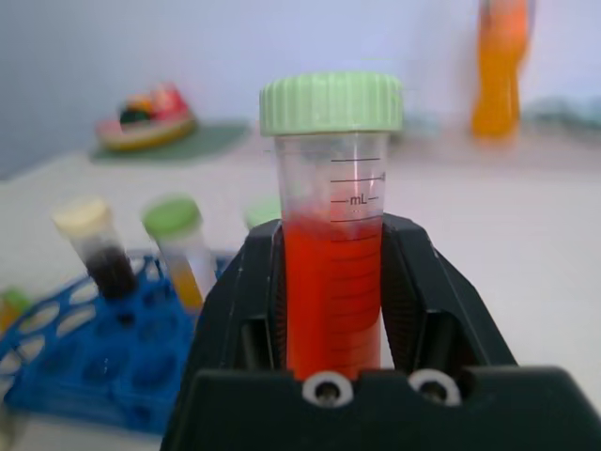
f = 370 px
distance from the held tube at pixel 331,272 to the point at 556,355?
The distance is about 227 millimeters.
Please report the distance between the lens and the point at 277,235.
91 millimeters from the camera.
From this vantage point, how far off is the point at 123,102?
Somewhere near 873 millimeters.
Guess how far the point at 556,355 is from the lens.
I'd say 233 millimeters.
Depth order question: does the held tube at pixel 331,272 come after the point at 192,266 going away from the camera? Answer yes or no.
No
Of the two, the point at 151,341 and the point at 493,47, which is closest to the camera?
That's the point at 151,341.
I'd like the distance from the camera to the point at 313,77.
The point at 313,77 sits about 74 millimeters away.
